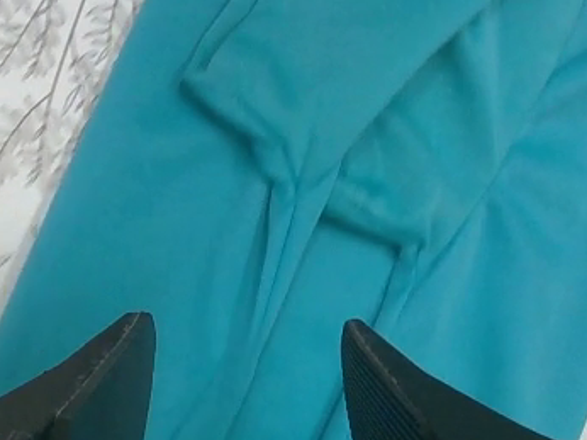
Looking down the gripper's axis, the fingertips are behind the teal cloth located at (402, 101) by one hundred twenty-two millimetres.
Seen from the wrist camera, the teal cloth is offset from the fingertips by fifty-nine millimetres to the right.
